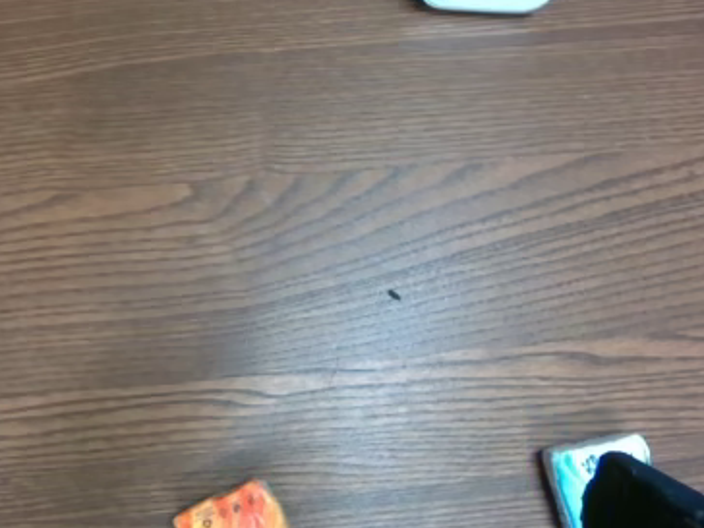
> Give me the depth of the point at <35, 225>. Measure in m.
About 0.366 metres.
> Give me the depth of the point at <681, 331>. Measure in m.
About 0.409 metres.
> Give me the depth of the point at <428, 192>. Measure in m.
About 0.407 metres.
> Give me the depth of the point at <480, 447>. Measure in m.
About 0.374 metres.
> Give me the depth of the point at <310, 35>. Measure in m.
About 0.423 metres.
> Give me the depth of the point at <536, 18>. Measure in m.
About 0.450 metres.
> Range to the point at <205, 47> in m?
I'd estimate 0.410 metres.
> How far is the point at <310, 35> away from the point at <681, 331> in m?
I'd say 0.301 metres.
